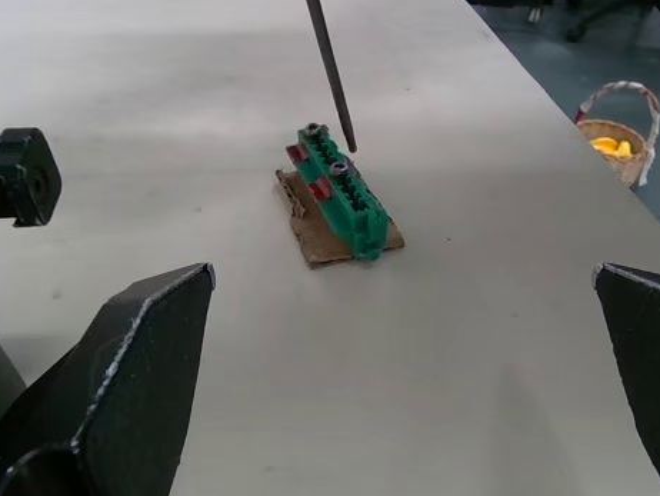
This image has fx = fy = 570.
<question>For this image, is the camera closer to the spot at pixel (149,242) or not, when compared with the spot at pixel (315,450)? True or false?</question>
<answer>false</answer>
<question>How far is the small green block near (340,190) away from the spot at pixel (303,465)? Measure in cm. Number only.</question>
<answer>7.0</answer>
<question>What distance is the small green block near (340,190) from the camera at? Measure in cm. Number only.</question>
<answer>14.9</answer>
<question>How much distance separates the camera from the spot at pixel (419,442)? Measure in cm. Number only.</question>
<answer>11.2</answer>
<question>Tell me the distance from the viewpoint to the spot at pixel (37,206). Measure in cm. Number only.</question>
<answer>8.6</answer>
<question>Which is closer: the spot at pixel (303,465), the spot at pixel (319,132)?</question>
<answer>spot at pixel (303,465)</answer>
<question>please estimate depth for the spot at pixel (243,162)
Measure in cm. Number only.</question>
<answer>18.0</answer>
